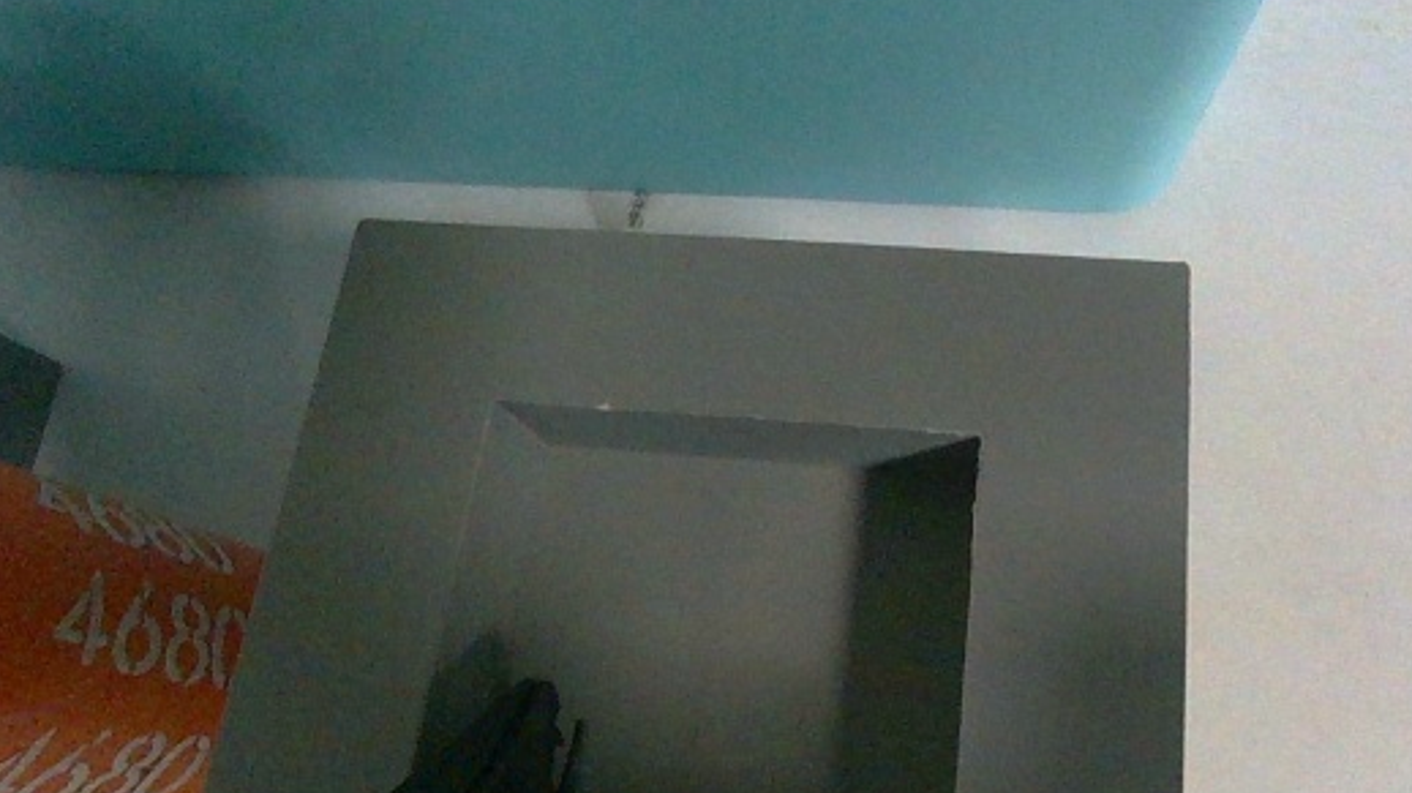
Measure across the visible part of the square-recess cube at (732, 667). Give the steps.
Physical span: about 8.8 cm
Endpoints: (251, 647), (1183, 687)
Span in pixels = sqrt((1183 - 251)^2 + (687 - 647)^2) = 933 px
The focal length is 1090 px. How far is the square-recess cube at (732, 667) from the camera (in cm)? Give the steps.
Depth = focal length * physical span / span in pixels = 1090 * 8.8 / 933 = 10.3 cm
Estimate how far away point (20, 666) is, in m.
0.117
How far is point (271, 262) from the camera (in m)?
0.212
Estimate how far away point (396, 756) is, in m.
0.099
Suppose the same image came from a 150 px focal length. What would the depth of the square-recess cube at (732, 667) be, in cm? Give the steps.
Depth = focal length * physical span / span in pixels = 150 * 8.8 / 933 = 1.4 cm
